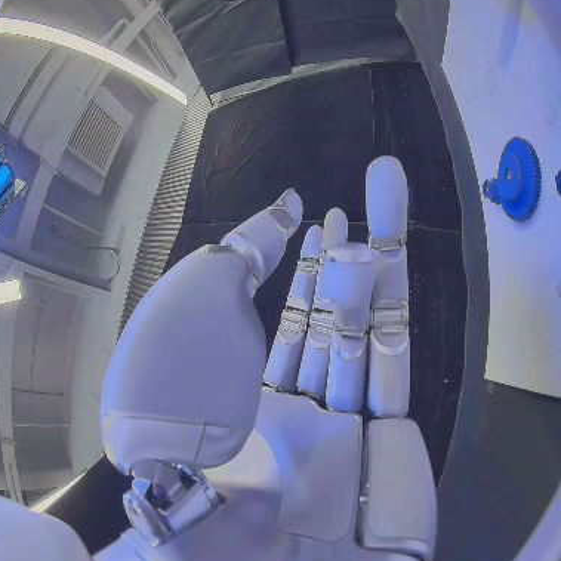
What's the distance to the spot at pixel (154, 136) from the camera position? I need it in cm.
152.7cm

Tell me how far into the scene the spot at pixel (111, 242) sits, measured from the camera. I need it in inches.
52.8in

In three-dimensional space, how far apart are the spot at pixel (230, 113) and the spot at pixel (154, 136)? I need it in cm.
103.1cm

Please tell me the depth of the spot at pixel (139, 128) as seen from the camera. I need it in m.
1.480m

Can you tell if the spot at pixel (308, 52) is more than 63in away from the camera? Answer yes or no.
No

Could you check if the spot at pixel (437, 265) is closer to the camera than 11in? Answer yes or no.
No

